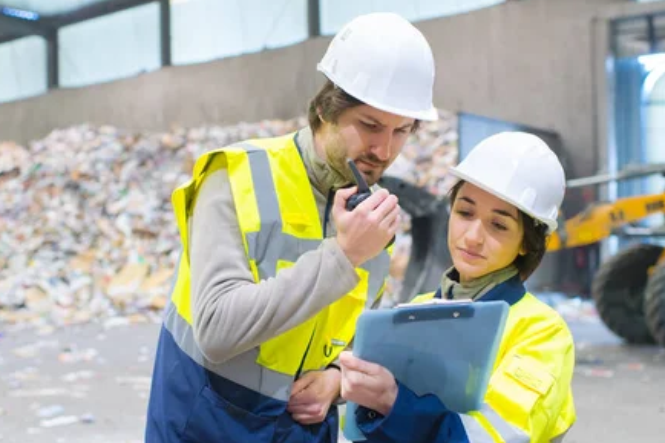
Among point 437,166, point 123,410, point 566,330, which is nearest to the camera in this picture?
point 566,330

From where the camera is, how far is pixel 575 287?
13464 millimetres

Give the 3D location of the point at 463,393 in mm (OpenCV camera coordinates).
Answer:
(234, 307, 1511)

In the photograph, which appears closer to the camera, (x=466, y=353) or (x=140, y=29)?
(x=466, y=353)

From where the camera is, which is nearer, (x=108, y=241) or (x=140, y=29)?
(x=108, y=241)

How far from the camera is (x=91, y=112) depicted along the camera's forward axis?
21.3m

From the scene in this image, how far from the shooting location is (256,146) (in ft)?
5.64

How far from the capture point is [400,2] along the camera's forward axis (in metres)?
16.2

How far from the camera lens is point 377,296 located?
2.00 m

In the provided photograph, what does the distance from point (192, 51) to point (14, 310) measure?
882cm

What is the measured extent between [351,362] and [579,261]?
12.6 m

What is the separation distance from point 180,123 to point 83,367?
12.0 m

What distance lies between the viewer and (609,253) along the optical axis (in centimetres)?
1293

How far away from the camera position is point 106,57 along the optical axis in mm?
21359

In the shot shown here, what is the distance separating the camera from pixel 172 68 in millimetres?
19675

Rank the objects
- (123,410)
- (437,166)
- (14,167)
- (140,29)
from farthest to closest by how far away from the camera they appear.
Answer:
(140,29)
(14,167)
(437,166)
(123,410)

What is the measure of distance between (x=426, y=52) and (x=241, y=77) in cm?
1698

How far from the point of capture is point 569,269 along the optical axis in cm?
1355

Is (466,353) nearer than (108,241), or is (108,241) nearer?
(466,353)

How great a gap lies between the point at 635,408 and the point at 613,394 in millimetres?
466

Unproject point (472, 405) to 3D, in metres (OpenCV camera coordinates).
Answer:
(0.25, 0.33, 1.52)

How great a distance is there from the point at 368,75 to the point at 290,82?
16122 millimetres

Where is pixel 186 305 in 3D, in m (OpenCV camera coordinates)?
(-0.30, 0.17, 1.71)
